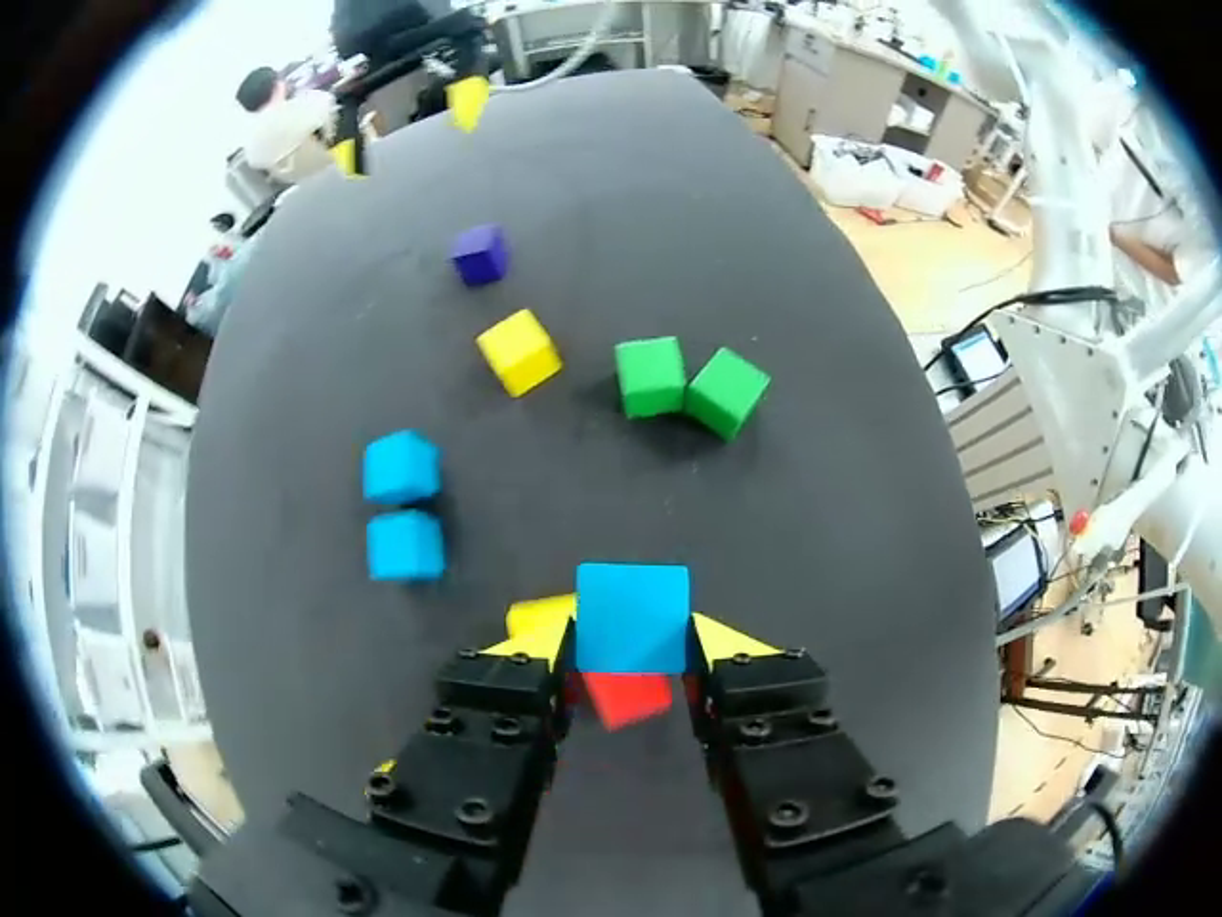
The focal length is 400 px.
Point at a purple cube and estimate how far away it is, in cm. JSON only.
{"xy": [478, 253], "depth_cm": 22.4}
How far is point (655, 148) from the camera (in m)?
0.297
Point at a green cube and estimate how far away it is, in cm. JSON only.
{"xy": [728, 390], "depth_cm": 18.9}
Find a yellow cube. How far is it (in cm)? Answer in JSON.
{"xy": [520, 352], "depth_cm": 20.0}
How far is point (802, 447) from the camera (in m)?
0.212
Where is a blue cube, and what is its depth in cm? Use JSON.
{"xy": [634, 606], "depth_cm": 10.3}
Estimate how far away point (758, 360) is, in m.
0.228
